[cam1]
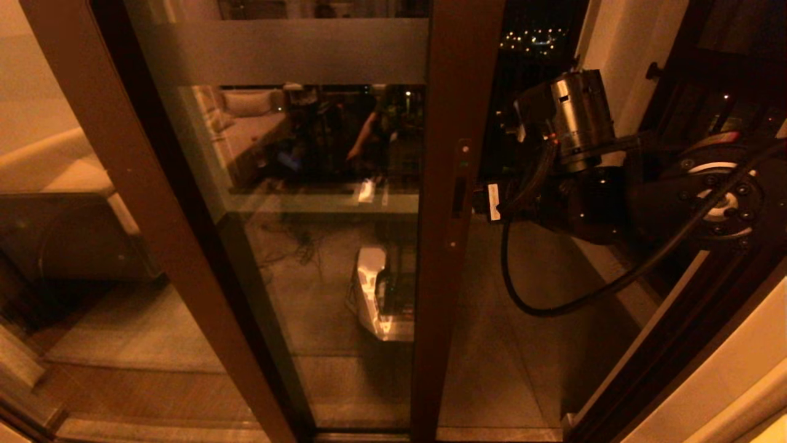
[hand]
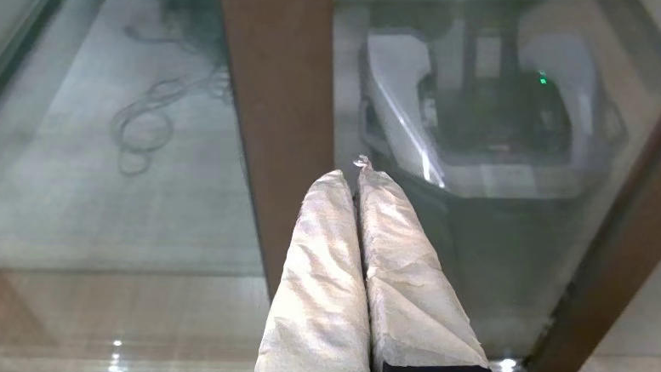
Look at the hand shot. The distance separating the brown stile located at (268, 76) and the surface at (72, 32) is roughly 19.4cm.
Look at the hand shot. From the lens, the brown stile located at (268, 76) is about 46.1cm away.
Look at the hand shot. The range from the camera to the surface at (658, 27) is 52.4cm.
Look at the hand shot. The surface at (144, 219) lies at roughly 71.7cm from the camera.
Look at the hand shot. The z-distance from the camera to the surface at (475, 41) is 52.2cm.
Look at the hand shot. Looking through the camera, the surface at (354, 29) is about 49.1cm away.
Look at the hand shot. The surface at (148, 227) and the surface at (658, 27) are 61.2cm apart.
